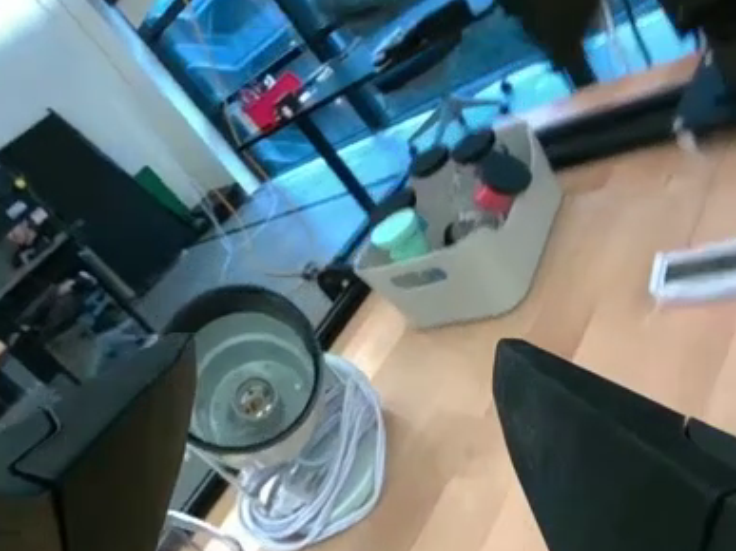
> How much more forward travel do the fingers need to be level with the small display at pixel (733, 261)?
about 26 cm
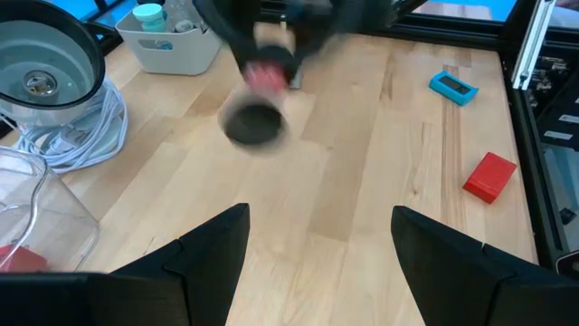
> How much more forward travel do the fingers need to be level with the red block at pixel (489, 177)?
about 22 cm
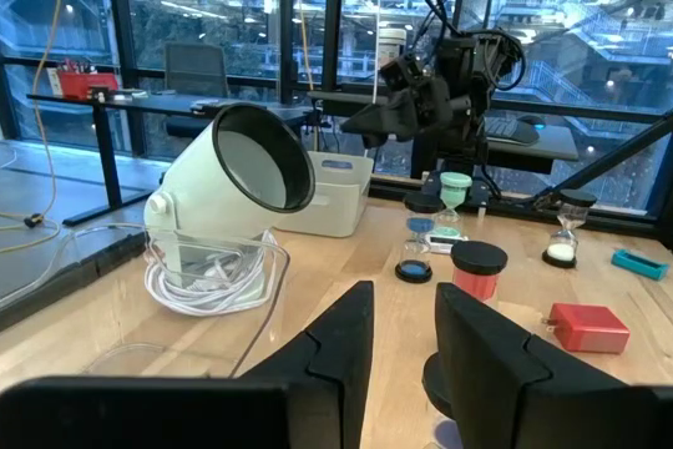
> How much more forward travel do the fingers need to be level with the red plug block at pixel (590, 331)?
about 22 cm
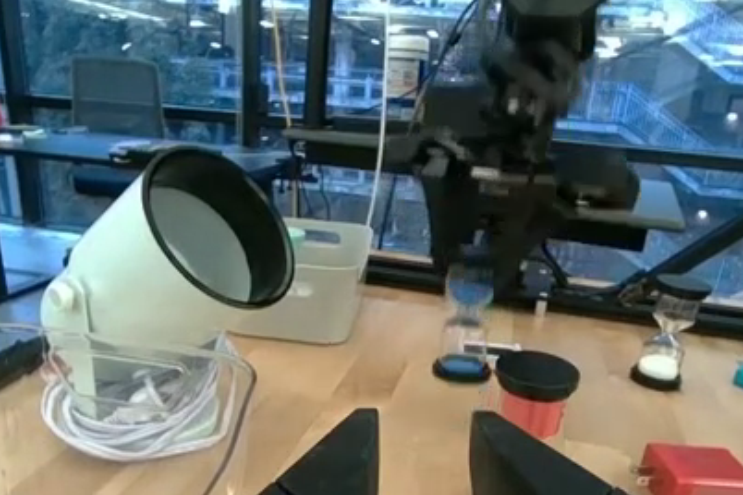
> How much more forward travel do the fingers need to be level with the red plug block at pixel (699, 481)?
about 22 cm
